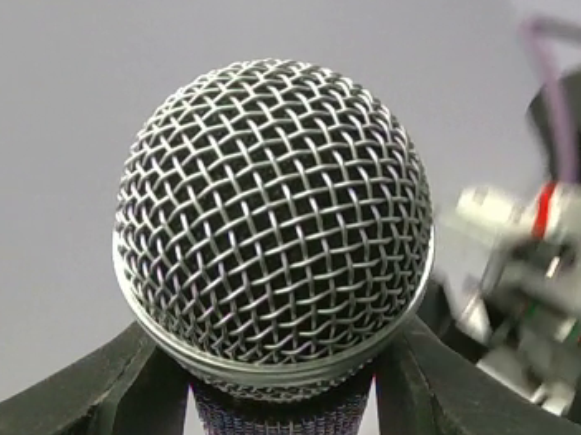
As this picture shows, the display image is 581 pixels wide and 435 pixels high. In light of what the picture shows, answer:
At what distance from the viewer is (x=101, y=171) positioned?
59.3cm

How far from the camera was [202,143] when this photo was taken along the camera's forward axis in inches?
3.79

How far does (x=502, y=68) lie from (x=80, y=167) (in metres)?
0.659

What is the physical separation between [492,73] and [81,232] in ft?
2.119

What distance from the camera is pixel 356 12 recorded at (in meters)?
0.771

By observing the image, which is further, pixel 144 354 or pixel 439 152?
pixel 439 152

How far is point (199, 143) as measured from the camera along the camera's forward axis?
0.097 m

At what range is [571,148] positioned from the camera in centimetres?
30.4

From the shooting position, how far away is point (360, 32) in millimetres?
777

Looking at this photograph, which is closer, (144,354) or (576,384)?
(144,354)

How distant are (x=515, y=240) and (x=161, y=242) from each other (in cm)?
20.7

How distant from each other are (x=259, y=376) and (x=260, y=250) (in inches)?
0.83

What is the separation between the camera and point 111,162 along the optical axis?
1.961 feet

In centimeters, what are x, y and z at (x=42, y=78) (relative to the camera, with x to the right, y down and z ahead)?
(-20.9, -11.7, 55.4)

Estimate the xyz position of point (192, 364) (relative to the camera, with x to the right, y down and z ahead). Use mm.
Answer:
(-15, 23, 101)

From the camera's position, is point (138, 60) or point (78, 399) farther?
point (138, 60)

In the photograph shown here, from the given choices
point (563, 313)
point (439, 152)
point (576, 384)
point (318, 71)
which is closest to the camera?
point (318, 71)

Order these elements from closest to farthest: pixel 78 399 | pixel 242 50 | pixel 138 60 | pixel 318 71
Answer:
pixel 78 399 → pixel 318 71 → pixel 138 60 → pixel 242 50

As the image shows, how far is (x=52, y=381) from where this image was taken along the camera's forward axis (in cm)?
9.4

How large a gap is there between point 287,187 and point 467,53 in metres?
0.883

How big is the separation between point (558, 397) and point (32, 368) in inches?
17.52

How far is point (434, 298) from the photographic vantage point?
33.6cm

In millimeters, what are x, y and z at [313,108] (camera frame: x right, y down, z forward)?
(4, -17, 99)
